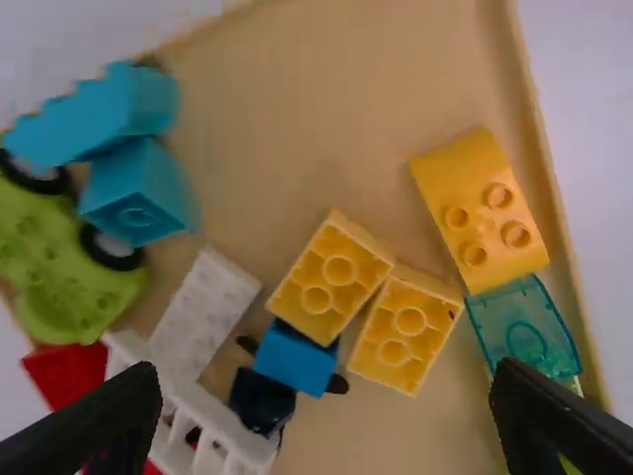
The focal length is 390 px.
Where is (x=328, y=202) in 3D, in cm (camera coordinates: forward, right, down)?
(17.3, 0.2, -1.7)

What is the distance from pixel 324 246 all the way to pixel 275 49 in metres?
0.084

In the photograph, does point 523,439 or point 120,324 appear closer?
point 523,439

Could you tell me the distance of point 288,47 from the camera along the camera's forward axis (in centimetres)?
15.7

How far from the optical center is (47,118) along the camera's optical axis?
151 millimetres

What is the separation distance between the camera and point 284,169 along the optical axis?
0.566 ft

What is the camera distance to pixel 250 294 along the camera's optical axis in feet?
0.595

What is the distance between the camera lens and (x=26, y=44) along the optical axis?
7.03 inches

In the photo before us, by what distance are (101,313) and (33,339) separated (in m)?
0.070

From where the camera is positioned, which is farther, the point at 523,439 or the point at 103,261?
the point at 103,261

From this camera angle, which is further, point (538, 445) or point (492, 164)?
point (492, 164)

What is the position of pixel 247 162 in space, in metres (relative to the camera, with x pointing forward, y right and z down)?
(0.174, -0.035, -0.035)

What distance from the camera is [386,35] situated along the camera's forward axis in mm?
150

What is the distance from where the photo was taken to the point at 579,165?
153mm

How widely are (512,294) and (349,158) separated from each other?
0.089 meters

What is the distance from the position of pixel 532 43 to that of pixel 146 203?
0.541 feet

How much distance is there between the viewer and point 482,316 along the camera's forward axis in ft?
0.531

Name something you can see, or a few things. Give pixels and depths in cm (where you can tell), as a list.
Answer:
- clear teal block [524, 326]
- orange-yellow block [480, 209]: 14.3 cm
- small blue block [298, 358]: 16.2 cm
